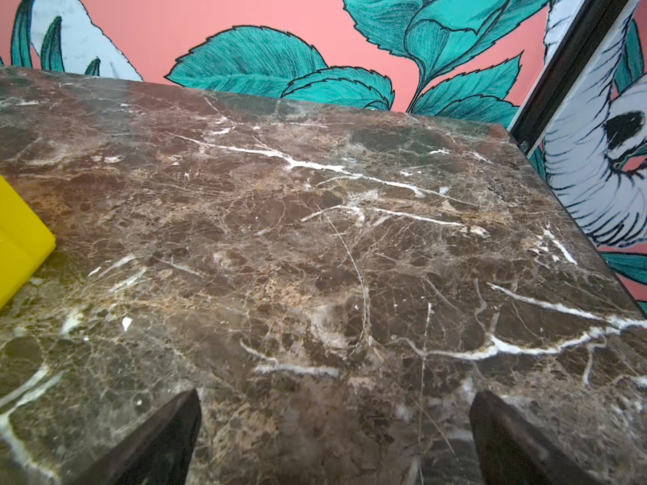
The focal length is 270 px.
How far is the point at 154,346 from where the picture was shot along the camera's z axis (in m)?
0.159

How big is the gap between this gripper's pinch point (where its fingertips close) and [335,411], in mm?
59

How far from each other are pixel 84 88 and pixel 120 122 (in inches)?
4.01

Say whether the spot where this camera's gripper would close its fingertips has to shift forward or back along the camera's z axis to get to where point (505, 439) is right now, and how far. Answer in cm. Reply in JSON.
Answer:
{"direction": "back", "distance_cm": 2.7}

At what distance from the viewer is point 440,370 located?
0.159 m

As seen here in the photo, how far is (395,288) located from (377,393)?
6.9cm

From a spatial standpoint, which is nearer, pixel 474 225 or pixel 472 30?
pixel 474 225

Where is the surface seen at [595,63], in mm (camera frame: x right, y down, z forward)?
(337, -209, 330)

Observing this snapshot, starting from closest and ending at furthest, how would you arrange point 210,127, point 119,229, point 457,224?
point 119,229, point 457,224, point 210,127

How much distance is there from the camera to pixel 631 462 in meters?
0.134

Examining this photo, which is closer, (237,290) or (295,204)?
(237,290)

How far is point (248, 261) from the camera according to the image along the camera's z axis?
0.664 ft

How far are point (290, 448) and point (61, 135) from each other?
0.356 meters

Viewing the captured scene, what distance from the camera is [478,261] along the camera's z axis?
217 mm

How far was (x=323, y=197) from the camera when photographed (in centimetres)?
25.5

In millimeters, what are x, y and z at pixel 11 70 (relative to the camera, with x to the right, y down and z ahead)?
(-401, -207, 371)

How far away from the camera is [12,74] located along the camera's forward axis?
1.195ft

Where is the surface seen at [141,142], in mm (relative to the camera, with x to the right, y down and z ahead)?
(-188, -97, 291)

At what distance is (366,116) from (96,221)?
0.310 m

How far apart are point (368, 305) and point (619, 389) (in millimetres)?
158

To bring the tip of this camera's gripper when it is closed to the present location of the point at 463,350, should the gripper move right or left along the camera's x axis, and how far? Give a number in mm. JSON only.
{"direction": "right", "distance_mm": 86}

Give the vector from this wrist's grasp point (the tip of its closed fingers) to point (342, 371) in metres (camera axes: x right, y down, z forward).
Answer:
(0.009, 0.018, 0.063)

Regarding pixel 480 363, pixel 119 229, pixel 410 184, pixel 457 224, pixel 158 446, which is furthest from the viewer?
pixel 410 184

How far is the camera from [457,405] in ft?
0.484

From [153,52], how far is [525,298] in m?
0.512

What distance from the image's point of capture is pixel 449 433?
138 millimetres

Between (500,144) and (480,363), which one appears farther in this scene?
(500,144)
